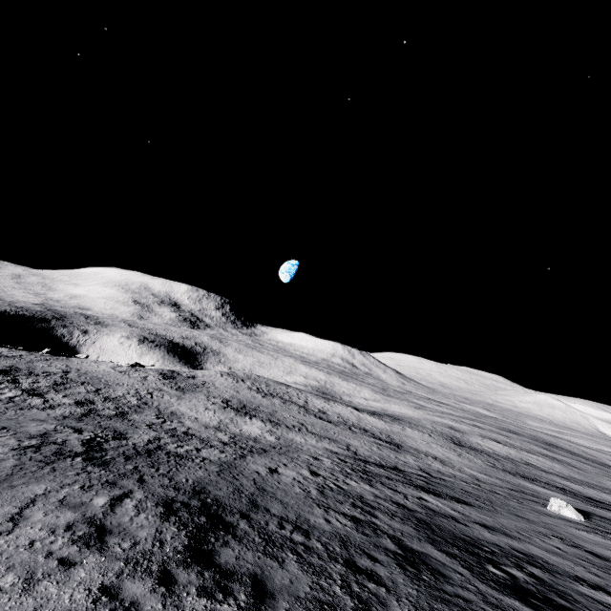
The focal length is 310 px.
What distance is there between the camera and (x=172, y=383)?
147 feet

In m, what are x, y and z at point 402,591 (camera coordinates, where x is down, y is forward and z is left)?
(6.98, 7.46, -2.37)

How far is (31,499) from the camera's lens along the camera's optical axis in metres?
8.21

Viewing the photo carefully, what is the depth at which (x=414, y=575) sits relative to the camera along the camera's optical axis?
844 cm

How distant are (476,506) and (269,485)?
45.7 ft

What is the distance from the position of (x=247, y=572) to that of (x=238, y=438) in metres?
18.9

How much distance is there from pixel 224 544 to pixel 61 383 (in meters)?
31.3

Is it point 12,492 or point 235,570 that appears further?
point 12,492

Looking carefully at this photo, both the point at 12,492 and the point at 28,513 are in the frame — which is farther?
the point at 12,492

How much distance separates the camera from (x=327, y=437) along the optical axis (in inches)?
1371

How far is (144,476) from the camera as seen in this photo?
38.0ft

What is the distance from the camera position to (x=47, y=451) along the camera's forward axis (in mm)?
12359

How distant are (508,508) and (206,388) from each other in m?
39.8

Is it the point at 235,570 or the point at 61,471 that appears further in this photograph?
the point at 61,471

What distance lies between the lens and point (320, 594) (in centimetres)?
668

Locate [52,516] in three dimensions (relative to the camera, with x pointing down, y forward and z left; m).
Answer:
(5.24, 7.57, 6.28)

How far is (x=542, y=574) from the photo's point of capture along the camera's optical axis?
10.5 m

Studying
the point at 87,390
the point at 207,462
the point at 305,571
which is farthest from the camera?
the point at 87,390

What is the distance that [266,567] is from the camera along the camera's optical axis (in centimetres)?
731

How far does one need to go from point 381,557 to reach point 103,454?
468 inches

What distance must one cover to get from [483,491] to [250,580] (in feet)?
86.8

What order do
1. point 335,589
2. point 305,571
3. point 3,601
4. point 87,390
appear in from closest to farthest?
point 3,601 < point 335,589 < point 305,571 < point 87,390

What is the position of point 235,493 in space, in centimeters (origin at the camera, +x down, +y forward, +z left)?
(734, 1195, 274)
